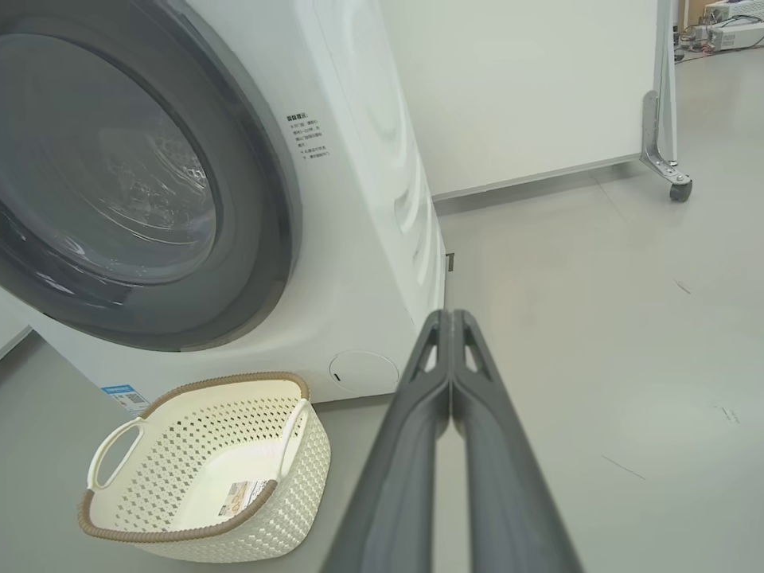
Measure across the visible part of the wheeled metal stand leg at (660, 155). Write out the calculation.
Physical size ≈ 25.1 cm
Edges: (643, 109), (678, 200)
Size in the image = √((678 - 643)² + (200 - 109)²) = 97 px
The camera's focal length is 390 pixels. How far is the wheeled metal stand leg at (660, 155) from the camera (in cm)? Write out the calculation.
Depth = focal length · physical size / size in the image = 390 · 25.1 / 97 = 100.9 cm
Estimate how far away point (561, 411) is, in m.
0.596
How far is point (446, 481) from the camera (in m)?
0.532
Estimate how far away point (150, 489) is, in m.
0.568
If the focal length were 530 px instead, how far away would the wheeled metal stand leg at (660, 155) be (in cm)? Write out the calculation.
Depth = focal length · physical size / size in the image = 530 · 25.1 / 97 = 137.1 cm
